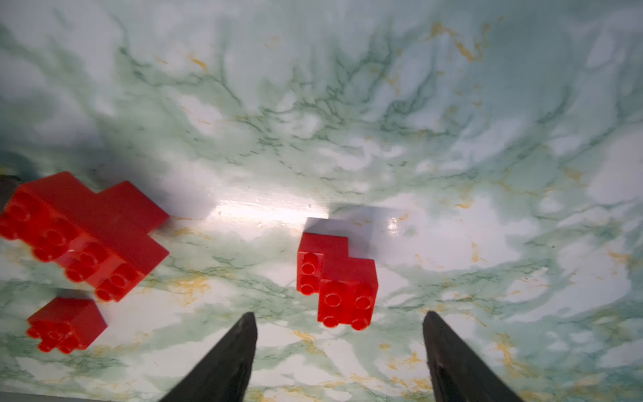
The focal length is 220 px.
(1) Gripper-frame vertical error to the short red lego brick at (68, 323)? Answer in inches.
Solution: down 2.5
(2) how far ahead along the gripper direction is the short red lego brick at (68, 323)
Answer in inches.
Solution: 1.8
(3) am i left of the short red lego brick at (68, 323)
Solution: no
